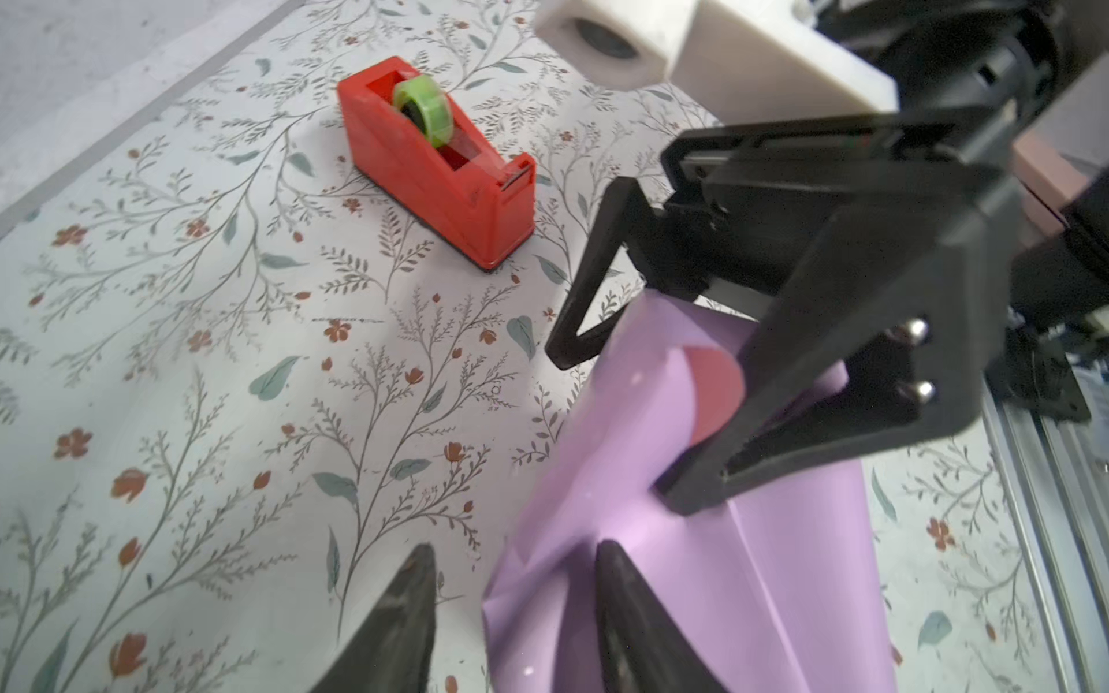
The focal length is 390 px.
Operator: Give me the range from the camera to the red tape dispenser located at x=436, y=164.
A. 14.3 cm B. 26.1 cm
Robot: B.
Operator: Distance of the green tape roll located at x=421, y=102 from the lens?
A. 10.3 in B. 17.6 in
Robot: A.
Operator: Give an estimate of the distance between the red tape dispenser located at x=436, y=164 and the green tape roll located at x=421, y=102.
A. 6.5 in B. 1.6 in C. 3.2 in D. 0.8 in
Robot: B.
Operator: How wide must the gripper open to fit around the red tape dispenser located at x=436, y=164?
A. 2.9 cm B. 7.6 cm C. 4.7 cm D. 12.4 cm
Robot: B.
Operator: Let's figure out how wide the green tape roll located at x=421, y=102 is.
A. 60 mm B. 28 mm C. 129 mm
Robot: B.
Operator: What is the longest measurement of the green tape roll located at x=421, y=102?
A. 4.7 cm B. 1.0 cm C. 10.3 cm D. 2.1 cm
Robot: A.
